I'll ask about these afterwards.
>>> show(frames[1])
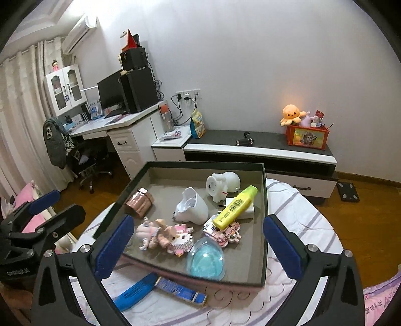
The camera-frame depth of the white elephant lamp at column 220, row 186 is 28 centimetres.
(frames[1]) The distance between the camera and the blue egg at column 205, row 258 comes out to 21 centimetres.
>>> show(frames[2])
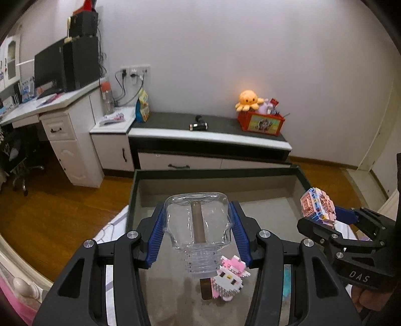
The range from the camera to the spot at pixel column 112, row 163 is 105 centimetres.
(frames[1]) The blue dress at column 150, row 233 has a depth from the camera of 23 centimetres.
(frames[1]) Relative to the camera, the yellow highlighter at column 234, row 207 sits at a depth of 24 centimetres.
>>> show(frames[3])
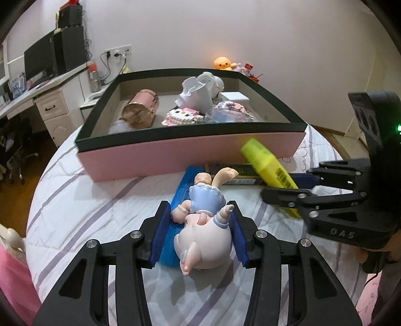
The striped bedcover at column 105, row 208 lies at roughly 13 centimetres from the camera.
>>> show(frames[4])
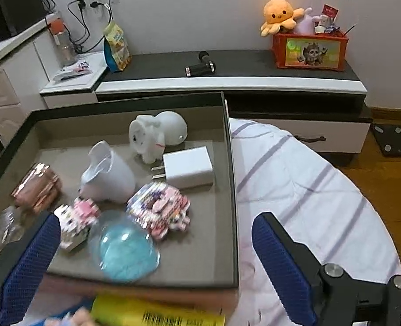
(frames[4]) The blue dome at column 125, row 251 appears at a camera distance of 23 centimetres.
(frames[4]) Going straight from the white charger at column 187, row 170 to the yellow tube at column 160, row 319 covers 15 centimetres.
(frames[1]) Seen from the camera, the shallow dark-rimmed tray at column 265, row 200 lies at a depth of 23 centimetres.
